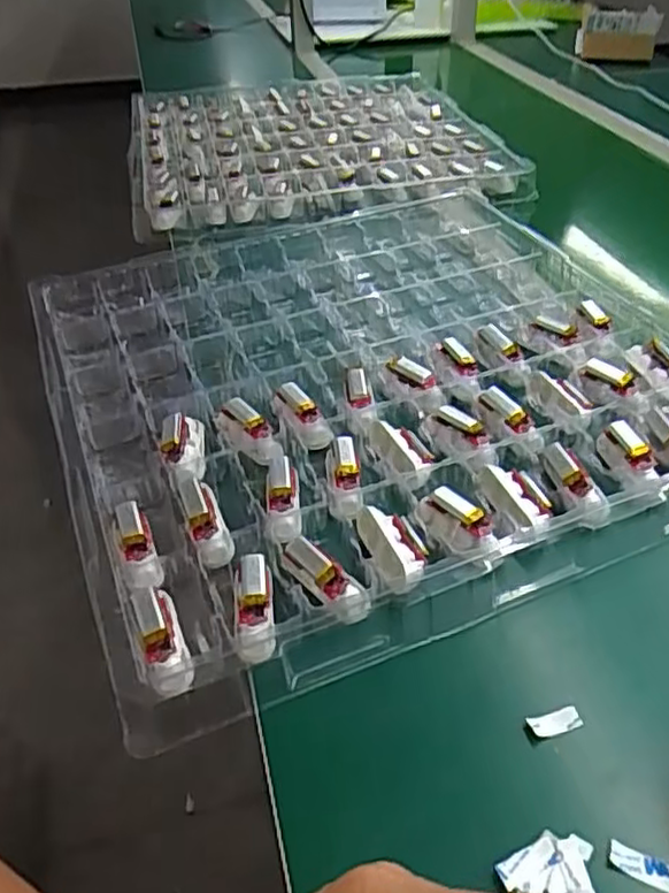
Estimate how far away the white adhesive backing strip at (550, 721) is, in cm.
36.0
